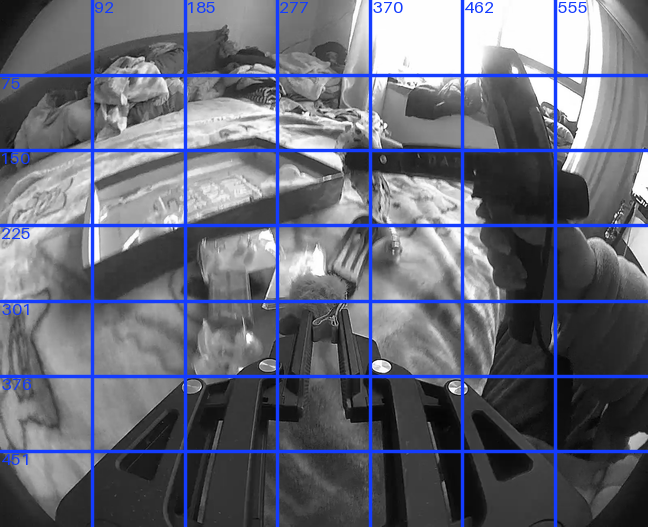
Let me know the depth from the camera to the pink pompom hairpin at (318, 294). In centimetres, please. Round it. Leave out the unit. 13
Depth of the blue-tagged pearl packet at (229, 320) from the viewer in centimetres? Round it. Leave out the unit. 15
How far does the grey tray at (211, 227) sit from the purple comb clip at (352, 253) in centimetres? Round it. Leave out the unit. 13
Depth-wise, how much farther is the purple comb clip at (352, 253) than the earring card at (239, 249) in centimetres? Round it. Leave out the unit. 4
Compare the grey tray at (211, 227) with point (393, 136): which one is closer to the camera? grey tray at (211, 227)
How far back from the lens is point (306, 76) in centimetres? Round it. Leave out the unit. 142
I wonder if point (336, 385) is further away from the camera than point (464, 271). No.
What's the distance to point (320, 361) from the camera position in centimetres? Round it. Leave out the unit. 16
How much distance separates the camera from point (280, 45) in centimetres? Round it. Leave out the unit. 168
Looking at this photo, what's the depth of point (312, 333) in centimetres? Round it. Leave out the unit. 11
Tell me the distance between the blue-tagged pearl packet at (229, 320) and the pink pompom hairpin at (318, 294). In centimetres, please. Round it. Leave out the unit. 7
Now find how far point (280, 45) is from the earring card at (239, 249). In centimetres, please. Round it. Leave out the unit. 250
